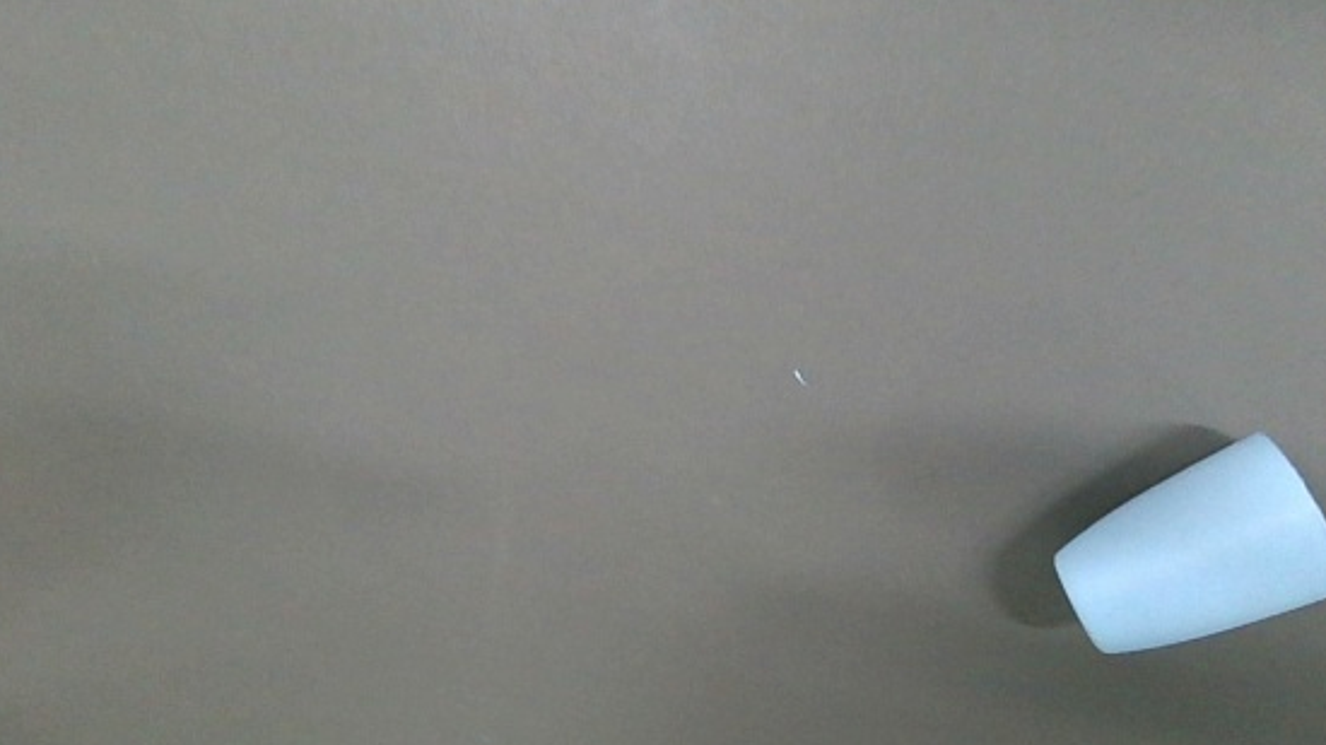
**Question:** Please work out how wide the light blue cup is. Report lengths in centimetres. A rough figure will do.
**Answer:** 7

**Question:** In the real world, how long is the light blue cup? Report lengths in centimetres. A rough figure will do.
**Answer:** 11

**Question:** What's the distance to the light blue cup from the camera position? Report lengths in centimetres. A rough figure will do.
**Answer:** 40

